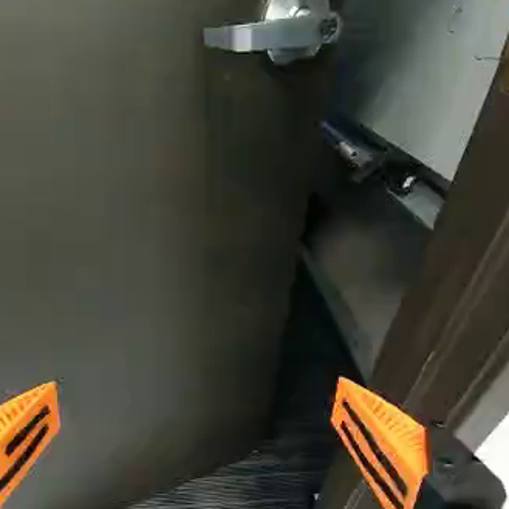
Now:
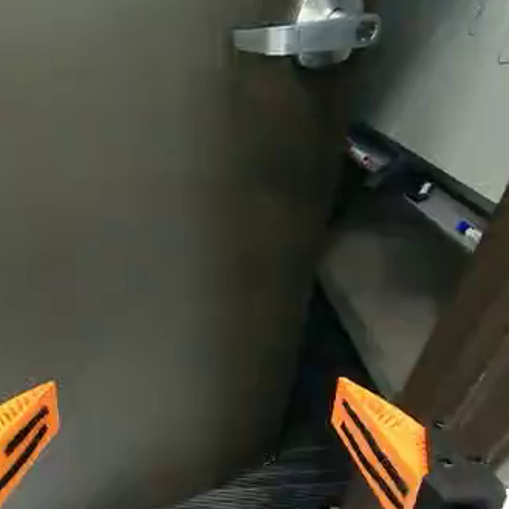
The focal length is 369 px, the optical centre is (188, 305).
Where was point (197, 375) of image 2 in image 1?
[181, 363]
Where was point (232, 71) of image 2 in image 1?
[202, 69]
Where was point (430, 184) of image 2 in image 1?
[413, 178]
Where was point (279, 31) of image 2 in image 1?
[244, 29]
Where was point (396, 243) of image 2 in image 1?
[383, 238]
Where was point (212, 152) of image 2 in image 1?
[188, 145]
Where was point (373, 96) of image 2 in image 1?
[360, 92]
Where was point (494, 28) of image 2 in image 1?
[470, 25]
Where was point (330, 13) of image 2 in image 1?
[296, 11]
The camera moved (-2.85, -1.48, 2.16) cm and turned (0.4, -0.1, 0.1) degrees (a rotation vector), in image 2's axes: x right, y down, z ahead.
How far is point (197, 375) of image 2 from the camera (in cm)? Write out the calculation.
Same point in image 1: (181, 363)
Lens distortion: small
With the camera's turn undone = (181, 363) rotated by (-0.4, 0.1, -0.1) degrees = (182, 366)
Disparity in x = 182 - 197 = -15 px
Pixels from centre = 182 - 188 = -6 px
Depth = (focal length × move right - pixels from centre × move ahead) / disparity = (369 × (-2.85) - (-6) × 2.16) / (-15) = (-1051.65 - (-12.96)) / (-15) = -1038.69 / (-15) = 69.2 cm
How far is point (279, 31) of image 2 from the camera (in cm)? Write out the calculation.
Same point in image 1: (244, 29)
Lens distortion: small
With the camera's turn undone = (244, 29) rotated by (-0.4, 0.1, -0.1) degrees = (244, 33)
Disparity in x = 244 - 279 = -35 px
Pixels from centre = 244 - 188 = 56 px
Depth = (focal length × move right - pixels from centre × move ahead) / disparity = (369 × (-2.85) - 56 × 2.16) / (-35) = (-1051.65 - 120.96) / (-35) = -1172.61 / (-35) = 33.5 cm
